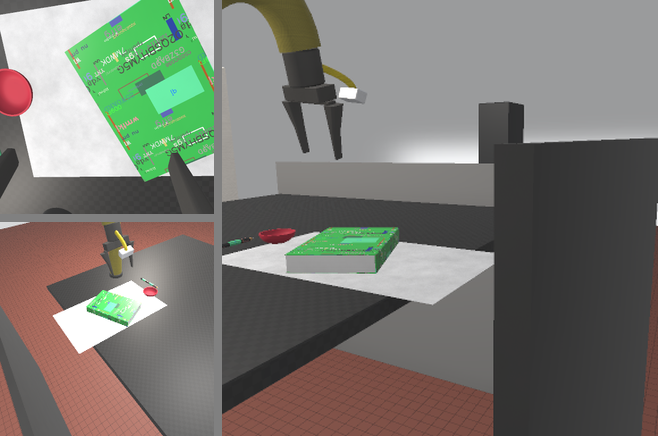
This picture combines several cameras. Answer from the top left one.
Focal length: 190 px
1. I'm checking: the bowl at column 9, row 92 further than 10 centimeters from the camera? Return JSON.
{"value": true}
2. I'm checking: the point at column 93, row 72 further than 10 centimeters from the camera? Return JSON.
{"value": true}
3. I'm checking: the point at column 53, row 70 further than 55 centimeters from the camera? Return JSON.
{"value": false}
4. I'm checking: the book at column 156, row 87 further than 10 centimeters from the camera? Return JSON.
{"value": true}
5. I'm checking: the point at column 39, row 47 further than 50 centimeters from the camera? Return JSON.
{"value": false}
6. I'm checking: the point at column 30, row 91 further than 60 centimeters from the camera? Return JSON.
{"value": false}
